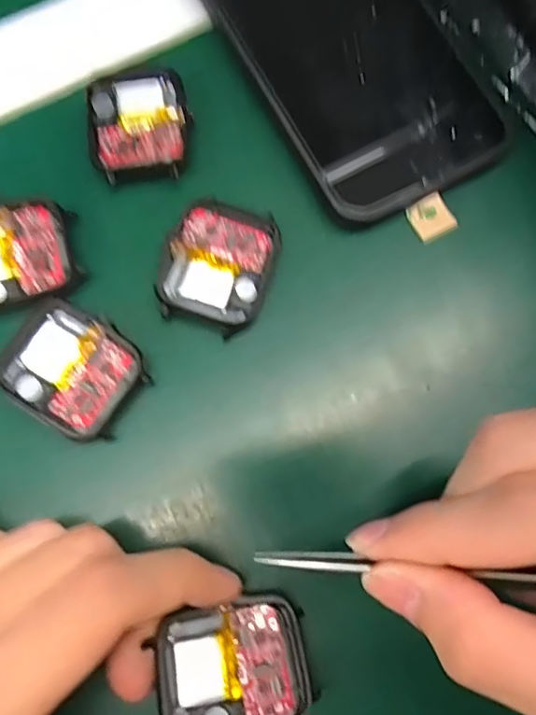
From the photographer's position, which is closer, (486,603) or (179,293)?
(486,603)

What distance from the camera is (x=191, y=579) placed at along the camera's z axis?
156 mm

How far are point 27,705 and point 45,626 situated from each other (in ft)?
0.050

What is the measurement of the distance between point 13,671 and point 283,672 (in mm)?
80

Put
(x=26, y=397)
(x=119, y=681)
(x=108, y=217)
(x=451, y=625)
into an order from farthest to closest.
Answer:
1. (x=108, y=217)
2. (x=26, y=397)
3. (x=119, y=681)
4. (x=451, y=625)

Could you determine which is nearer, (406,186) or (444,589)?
(444,589)

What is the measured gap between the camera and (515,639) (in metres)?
0.128

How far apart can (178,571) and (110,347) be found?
78 millimetres

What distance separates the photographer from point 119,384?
19.0 centimetres

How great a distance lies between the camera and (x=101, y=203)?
0.211 meters

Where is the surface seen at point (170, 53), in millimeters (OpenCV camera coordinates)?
(-39, -122, 226)

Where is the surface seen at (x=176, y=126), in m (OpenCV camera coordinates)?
(-0.035, -0.087, 0.213)

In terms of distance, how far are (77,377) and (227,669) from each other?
10.2cm

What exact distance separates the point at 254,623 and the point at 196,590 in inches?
1.08

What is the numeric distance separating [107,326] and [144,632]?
96 millimetres

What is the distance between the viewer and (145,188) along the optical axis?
21.7cm

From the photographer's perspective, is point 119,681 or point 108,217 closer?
point 119,681

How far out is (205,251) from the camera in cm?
20.2

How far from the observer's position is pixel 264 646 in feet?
0.557

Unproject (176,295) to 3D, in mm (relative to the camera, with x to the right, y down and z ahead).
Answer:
(-32, -22, 198)

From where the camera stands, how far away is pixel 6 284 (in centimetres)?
19.6

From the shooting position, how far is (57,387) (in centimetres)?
18.8

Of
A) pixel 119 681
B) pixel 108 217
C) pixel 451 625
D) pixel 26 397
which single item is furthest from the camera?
pixel 108 217
